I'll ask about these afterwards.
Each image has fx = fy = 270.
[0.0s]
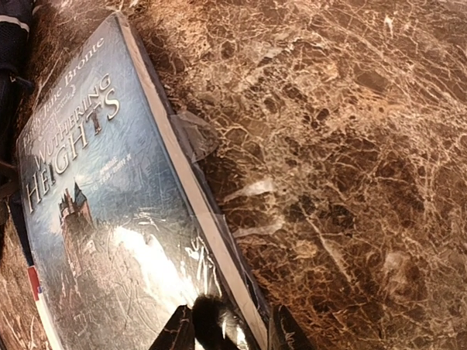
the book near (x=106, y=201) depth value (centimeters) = 12
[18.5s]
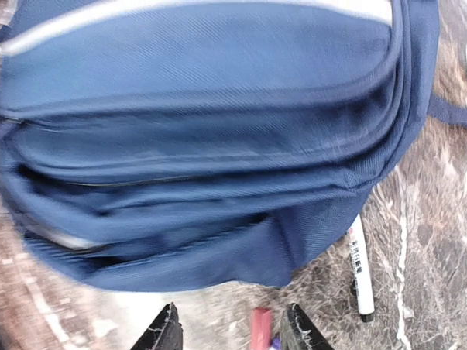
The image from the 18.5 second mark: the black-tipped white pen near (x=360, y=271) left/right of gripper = right
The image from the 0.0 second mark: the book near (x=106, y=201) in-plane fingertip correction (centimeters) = 6 left, then 3 up
